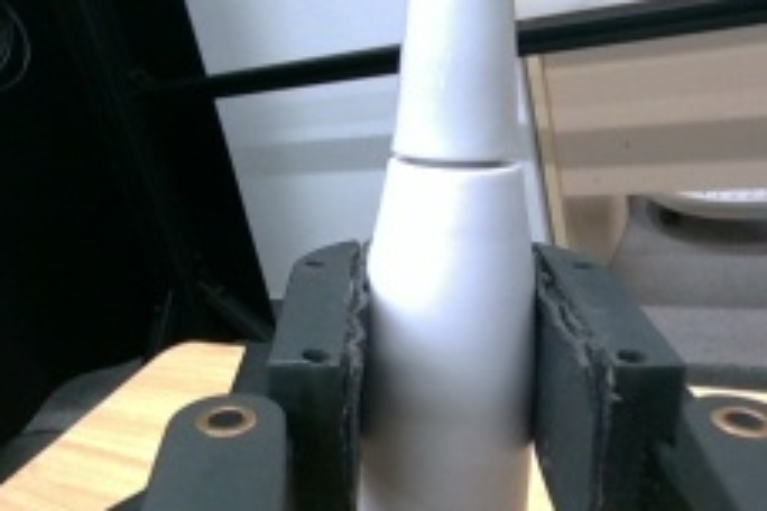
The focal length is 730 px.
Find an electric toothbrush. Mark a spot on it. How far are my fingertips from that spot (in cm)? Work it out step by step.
Where the fingertips would meet: pixel (440, 301), depth: about 11.2 cm
Electric toothbrush: pixel (449, 361), depth: about 9.1 cm
Ahead = object depth - fingertip depth = 9.1 - 11.2 = -2.1 cm
Right of the fingertips: about -0.1 cm
Down from the fingertips: about 0.6 cm
Total distance = sqrt(ahead^2 + right^2 + down^2) = sqrt((-2.1)^2 + (-0.1)^2 + 0.6^2) = 2.2 cm
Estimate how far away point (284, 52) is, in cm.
154.4
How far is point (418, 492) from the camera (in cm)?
9.5
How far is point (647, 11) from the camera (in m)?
1.046
